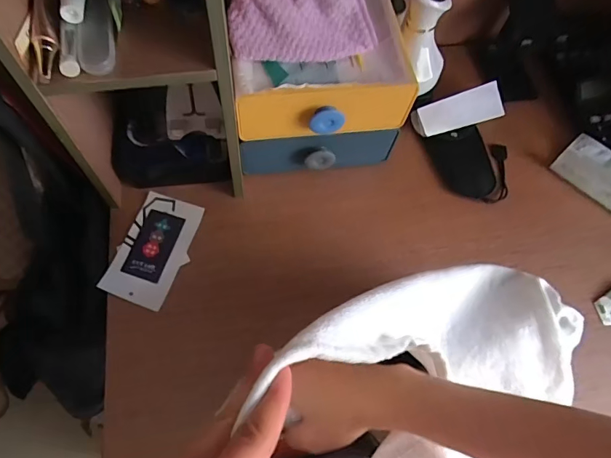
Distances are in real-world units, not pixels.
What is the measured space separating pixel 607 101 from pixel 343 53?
1.320 feet

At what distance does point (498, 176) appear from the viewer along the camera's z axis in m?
0.60

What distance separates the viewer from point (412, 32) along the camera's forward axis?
0.54 m

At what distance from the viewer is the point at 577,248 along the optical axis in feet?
1.86

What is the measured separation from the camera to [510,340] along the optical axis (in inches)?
14.75

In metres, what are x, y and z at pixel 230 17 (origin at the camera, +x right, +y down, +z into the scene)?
(-0.077, -0.217, 0.442)

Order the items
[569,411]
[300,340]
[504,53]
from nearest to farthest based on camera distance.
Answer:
[300,340]
[569,411]
[504,53]

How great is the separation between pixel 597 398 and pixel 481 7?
0.54m

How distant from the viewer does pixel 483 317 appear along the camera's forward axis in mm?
386

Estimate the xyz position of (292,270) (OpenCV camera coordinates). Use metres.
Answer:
(-0.018, 0.052, 0.545)

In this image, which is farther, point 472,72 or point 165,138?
point 472,72

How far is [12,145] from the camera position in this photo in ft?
1.32

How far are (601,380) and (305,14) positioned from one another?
51.9 centimetres

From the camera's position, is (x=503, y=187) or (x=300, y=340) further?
(x=503, y=187)

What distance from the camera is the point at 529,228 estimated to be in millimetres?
581

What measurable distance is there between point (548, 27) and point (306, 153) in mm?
391

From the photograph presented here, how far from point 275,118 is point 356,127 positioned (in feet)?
0.32

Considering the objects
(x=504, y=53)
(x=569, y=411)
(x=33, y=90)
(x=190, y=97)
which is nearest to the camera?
(x=569, y=411)

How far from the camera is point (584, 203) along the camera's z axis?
58.5 cm

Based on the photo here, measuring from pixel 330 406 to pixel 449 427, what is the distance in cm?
8.2

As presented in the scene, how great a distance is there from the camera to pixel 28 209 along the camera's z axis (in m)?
0.43

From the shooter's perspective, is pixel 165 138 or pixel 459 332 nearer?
pixel 459 332

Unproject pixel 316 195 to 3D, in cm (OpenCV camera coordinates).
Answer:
(1.3, -4.4, 56.9)
